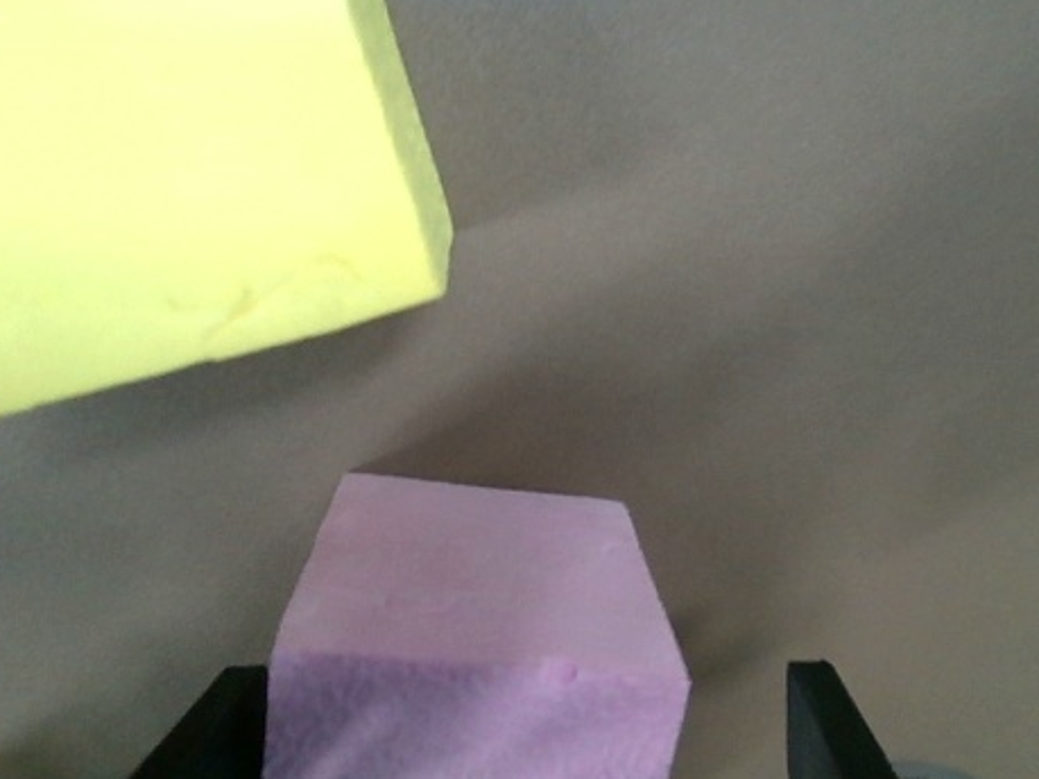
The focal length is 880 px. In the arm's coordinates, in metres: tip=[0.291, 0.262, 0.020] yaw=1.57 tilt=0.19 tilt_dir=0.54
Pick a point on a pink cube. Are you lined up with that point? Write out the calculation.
Pink cube: at (471, 718)
Where the gripper would land: (531, 678)
Gap right in the picture ~ -0.009 m
Gap up in the picture ~ 0.018 m, after correcting for the viewing angle (in raw pixels, the point is below the landing spot)
Picture right, in the arm's axes = (cos(yaw), sin(yaw)) = (cos(1.57), sin(1.57)) = (0.001, 1.000)
Picture up, in the arm's axes = (-sin(yaw), cos(yaw)) = (-1.000, 0.001)
Move = gap right * picture right + gap up * picture up = -0.009 * (0.001, 1.000) + 0.018 * (-1.000, 0.001) = (-0.018, -0.009) m
New position = tip + move = (0.291, 0.262) + (-0.018, -0.009) = (0.273, 0.253) m
Length of the move = sqrt((-0.018)**2 + (-0.009)**2) = 0.02012 m
Lined up (within 0.02 m)? 0.02012 >= 0.02, so no
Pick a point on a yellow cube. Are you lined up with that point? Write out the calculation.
Yellow cube: at (143, 107)
Where the gripper would land: (531, 678)
Gap right in the picture ~ -0.043 m
Gap up in the picture ~ 0.103 m
Picture right, in the arm's axes = (cos(yaw), sin(yaw)) = (cos(1.57), sin(1.57)) = (0.001, 1.000)
Picture up, in the arm's axes = (-sin(yaw), cos(yaw)) = (-1.000, 0.001)
Move = gap right * picture right + gap up * picture up = -0.043 * (0.001, 1.000) + 0.103 * (-1.000, 0.001) = (-0.103, -0.043) m
New position = tip + move = (0.291, 0.262) + (-0.103, -0.043) = (0.188, 0.219) m
Length of the move = sqrt((-0.103)**2 + (-0.043)**2) = 0.112 m
Lined up (within 0.02 m)? 0.112 >= 0.02, so no
